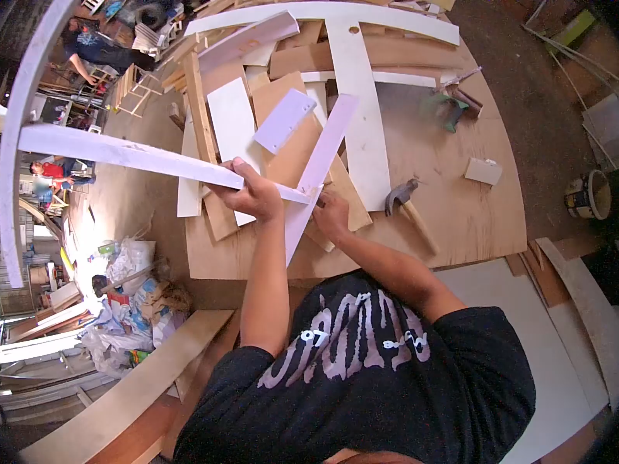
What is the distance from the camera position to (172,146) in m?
2.00

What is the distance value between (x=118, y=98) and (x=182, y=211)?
223.2 cm

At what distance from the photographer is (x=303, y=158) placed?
0.69 meters

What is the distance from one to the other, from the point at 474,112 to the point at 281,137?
0.62 metres

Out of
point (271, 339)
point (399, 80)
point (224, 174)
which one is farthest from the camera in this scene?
point (399, 80)

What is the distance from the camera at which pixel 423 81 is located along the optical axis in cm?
56.1

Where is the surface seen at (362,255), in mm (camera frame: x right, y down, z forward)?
(119, 54, 528)

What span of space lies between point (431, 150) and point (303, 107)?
39.6 cm

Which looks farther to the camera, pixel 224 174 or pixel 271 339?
pixel 271 339

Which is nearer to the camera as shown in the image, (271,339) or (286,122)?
(271,339)

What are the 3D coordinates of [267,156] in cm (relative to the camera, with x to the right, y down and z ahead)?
(-12.4, -22.4, 67.2)

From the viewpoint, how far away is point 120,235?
2222 mm

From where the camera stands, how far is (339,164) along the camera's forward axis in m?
0.64

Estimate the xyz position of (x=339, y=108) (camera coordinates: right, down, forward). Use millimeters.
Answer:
(81, -326, 564)

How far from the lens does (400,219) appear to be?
635 millimetres

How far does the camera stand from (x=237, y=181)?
331 mm

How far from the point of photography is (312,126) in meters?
0.64

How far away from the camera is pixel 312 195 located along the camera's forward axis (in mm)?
580

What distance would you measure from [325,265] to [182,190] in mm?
619

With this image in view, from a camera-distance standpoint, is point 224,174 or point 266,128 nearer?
point 224,174

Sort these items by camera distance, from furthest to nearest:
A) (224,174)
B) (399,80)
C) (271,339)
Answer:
(399,80)
(271,339)
(224,174)

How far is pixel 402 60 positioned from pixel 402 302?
69.7 centimetres

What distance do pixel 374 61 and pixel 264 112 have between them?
39.0cm
